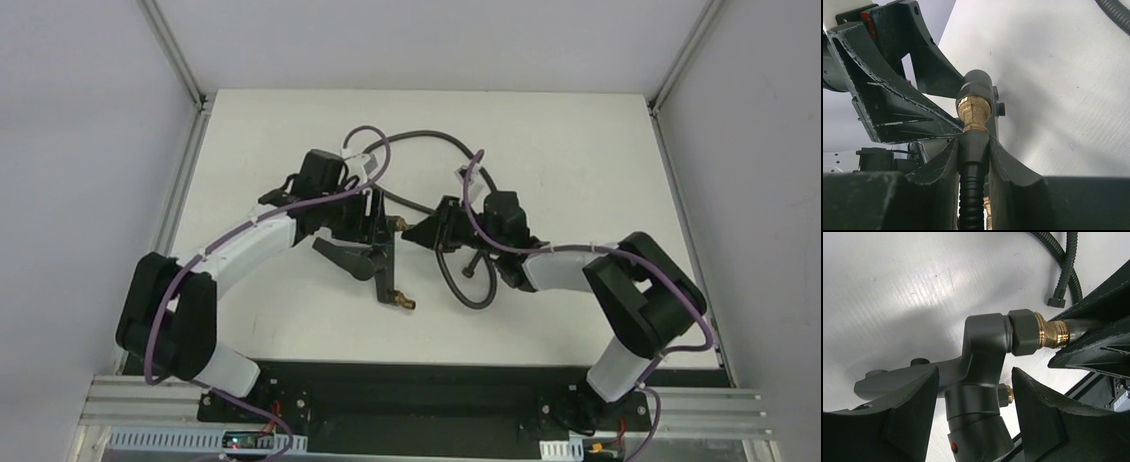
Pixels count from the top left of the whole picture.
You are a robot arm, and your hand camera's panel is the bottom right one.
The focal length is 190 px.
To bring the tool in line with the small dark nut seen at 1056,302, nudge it right.
